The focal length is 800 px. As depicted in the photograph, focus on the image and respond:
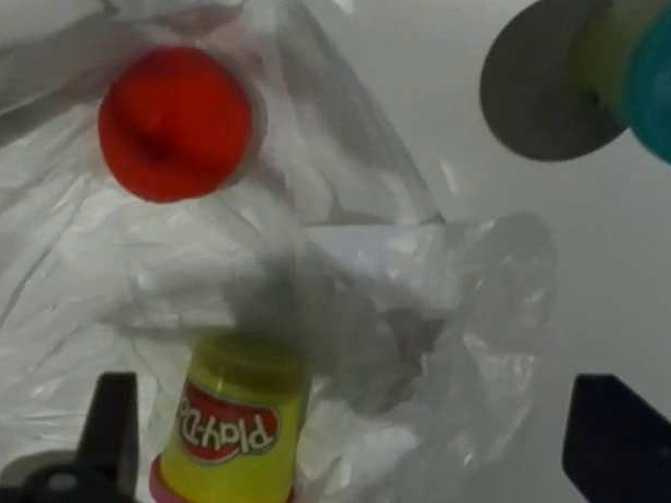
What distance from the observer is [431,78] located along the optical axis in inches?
10.32

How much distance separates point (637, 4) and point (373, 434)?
142 mm

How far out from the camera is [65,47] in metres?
0.207

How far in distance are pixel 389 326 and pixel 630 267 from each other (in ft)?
0.364

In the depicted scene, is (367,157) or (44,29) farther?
(367,157)

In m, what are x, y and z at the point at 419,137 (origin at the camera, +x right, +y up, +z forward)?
(0.026, 0.036, 0.268)

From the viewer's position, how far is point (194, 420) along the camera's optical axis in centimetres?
24.7

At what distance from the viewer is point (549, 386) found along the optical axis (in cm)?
30.9

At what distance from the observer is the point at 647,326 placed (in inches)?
12.04

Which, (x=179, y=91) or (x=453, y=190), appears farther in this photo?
(x=453, y=190)

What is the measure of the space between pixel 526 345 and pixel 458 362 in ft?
0.068

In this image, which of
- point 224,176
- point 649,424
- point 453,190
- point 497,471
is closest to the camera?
point 649,424

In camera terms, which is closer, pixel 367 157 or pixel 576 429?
pixel 576 429

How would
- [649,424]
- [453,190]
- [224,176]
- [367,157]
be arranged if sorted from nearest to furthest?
[649,424], [367,157], [224,176], [453,190]

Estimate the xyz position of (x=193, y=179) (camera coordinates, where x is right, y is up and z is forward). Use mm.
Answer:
(-41, 21, 229)

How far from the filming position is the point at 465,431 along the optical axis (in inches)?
9.75

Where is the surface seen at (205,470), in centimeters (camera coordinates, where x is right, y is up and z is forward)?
(-4.0, -6.9, 24.6)

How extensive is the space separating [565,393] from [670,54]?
0.135 meters

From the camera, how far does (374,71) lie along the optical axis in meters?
0.258

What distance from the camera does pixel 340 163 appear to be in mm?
214

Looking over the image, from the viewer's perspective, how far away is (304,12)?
193mm

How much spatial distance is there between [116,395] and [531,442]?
0.216 m

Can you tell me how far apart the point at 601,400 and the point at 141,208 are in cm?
15.5
